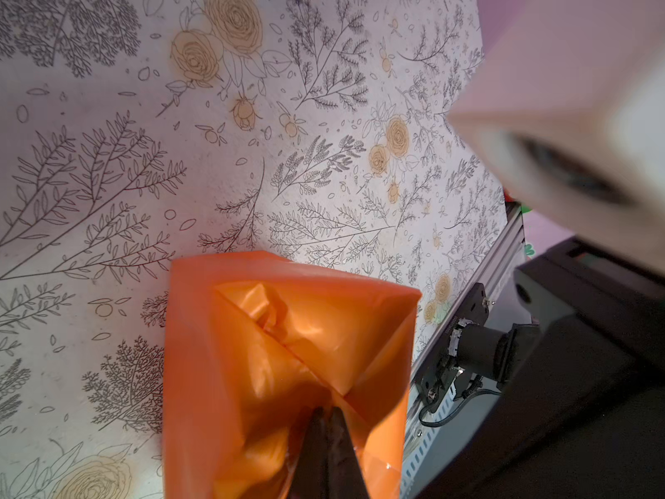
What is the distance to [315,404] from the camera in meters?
0.089

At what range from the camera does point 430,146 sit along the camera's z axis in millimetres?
337

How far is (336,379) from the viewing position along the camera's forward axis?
0.092 m

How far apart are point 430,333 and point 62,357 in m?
0.354

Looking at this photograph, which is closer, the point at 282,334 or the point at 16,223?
the point at 282,334

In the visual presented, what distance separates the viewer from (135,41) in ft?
0.502

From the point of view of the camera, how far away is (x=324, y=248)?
0.804ft

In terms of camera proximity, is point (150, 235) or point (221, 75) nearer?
point (150, 235)

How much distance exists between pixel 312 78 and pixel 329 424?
8.98 inches

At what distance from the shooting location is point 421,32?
311 mm

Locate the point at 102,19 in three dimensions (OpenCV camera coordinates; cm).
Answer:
(-11.7, -10.9, 14.4)

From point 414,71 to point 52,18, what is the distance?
29.1 centimetres

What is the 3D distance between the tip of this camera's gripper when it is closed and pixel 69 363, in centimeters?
14.5

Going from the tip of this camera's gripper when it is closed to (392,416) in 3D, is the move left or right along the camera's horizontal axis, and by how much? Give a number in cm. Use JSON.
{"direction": "right", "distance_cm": 2.4}

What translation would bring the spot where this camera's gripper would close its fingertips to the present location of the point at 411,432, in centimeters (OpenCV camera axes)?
(10.2, 16.6, 25.9)

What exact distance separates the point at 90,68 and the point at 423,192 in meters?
0.299

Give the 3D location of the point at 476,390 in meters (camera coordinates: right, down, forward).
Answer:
(0.227, 0.210, 0.438)

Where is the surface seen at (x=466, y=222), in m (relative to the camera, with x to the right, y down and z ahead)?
(0.193, -0.036, 0.407)

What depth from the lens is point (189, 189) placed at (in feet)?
0.569

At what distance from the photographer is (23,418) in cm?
13.2

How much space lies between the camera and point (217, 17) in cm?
17.9

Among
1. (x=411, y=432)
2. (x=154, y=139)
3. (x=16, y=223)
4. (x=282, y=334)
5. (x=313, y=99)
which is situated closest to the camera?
(x=282, y=334)

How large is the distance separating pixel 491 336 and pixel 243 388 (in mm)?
380

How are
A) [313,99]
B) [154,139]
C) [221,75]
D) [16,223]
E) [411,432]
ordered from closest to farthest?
1. [16,223]
2. [154,139]
3. [221,75]
4. [313,99]
5. [411,432]

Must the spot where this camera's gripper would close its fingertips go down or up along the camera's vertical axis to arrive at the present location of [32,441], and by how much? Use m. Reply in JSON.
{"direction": "down", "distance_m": 0.036}

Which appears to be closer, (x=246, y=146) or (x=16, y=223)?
(x=16, y=223)

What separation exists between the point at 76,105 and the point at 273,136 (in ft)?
0.355
